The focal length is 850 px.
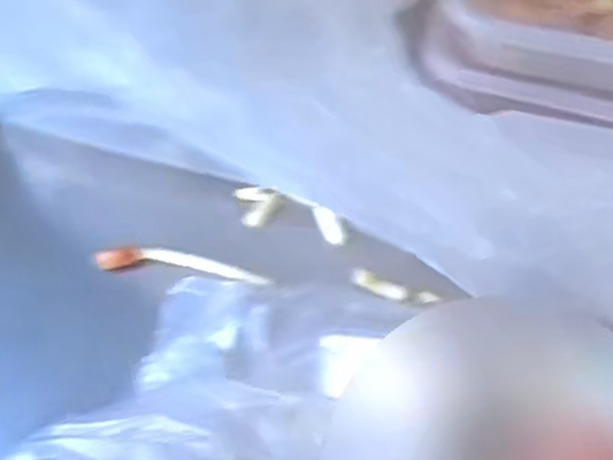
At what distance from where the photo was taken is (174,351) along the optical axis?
42.9 centimetres

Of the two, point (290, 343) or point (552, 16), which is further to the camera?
point (290, 343)

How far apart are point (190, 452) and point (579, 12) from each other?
0.212 meters

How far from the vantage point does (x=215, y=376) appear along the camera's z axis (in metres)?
0.421

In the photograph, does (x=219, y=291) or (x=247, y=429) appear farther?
(x=219, y=291)

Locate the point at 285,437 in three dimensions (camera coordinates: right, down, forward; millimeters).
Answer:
(-8, 84, 346)

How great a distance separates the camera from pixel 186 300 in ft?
1.485

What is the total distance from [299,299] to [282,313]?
11mm

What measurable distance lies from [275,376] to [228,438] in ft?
0.300

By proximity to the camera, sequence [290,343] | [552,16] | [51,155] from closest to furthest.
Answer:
1. [552,16]
2. [290,343]
3. [51,155]

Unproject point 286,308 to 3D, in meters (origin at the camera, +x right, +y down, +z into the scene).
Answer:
(-0.010, 0.039, 0.427)

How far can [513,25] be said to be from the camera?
293 millimetres

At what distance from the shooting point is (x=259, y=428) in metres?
0.342

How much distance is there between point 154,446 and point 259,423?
0.149 ft

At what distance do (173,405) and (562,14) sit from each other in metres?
0.255

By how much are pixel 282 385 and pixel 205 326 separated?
0.050 metres

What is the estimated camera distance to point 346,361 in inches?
16.77

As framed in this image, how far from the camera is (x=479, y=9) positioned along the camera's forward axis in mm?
294

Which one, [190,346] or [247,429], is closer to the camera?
[247,429]

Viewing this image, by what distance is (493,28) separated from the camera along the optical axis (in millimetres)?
294

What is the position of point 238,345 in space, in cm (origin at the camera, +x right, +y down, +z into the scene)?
(-3.4, 5.8, 42.5)

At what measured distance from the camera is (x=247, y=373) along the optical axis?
0.422 meters

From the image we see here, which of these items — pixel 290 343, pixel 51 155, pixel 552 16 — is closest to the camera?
pixel 552 16
